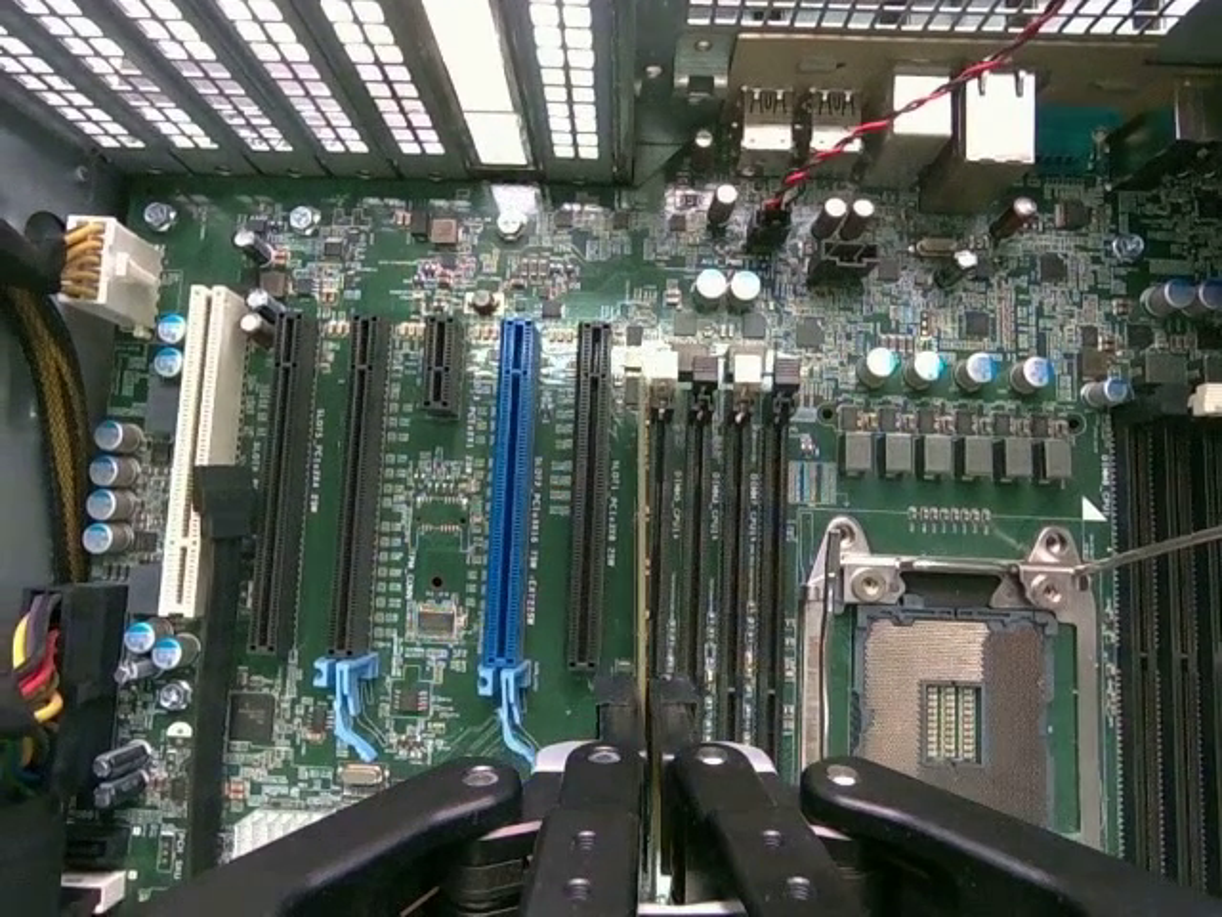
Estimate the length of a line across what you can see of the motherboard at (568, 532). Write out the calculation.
True size ≈ 27.0 cm
Edges: (93, 539), (1113, 524)
Size in the image = √((1113 − 93)² + (539 − 524)²) = 1020 px
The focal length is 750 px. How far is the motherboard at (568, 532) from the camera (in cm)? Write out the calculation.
Depth = focal length × true size / size in the image = 750 × 27.0 / 1020 = 19.9 cm
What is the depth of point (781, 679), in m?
0.193
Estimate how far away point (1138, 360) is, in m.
0.200
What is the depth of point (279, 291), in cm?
20.8
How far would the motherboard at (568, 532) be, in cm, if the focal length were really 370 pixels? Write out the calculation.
Depth = focal length × true size / size in the image = 370 × 27.0 / 1020 = 9.8 cm
